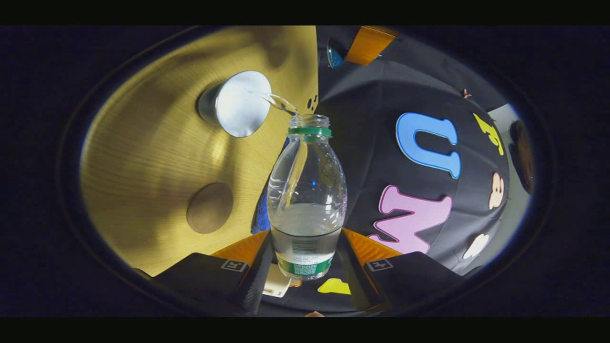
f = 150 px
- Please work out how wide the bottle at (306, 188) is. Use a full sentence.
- The breadth of the bottle at (306, 188) is about 2.3 inches.
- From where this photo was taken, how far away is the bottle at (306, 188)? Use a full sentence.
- From the viewpoint of this photo, the bottle at (306, 188) is 3.9 inches away.
